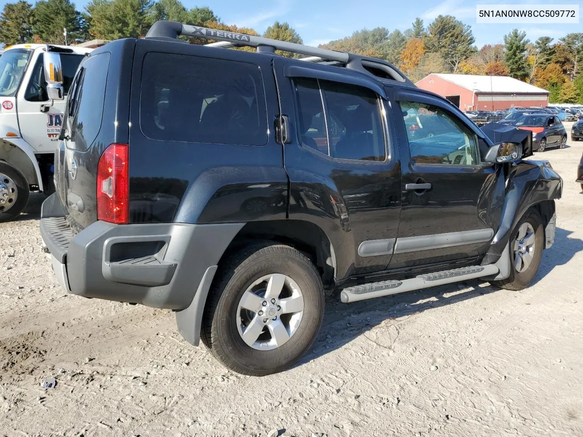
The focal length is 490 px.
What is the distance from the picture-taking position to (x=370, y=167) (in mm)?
3600

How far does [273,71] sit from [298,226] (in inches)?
41.6

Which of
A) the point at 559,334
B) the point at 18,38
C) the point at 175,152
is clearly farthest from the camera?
the point at 18,38

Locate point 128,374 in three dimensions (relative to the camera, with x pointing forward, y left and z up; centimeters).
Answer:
(321, 107, -103)

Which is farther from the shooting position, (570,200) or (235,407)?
(570,200)

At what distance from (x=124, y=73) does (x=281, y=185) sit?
3.67ft

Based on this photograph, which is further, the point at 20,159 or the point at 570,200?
the point at 570,200

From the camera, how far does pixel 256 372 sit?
3.21 m

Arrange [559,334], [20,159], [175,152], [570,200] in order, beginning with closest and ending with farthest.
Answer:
[175,152] < [559,334] < [20,159] < [570,200]

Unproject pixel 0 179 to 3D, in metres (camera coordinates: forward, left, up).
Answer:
(6.82, 4.05, 0.54)

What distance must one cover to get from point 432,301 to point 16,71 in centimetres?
659

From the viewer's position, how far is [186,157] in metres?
2.80

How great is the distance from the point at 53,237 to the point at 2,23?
232 feet

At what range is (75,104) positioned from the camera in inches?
140

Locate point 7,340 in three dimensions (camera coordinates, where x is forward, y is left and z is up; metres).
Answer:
(3.62, 2.10, -0.90)

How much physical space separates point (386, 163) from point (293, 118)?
2.79 feet

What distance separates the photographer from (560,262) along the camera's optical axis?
613cm

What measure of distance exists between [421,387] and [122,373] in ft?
6.47

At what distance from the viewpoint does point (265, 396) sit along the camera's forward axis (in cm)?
304

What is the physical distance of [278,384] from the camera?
3188 mm

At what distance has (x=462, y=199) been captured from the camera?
4195 mm

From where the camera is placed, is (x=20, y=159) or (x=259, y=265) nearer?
(x=259, y=265)

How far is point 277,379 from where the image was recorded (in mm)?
3252
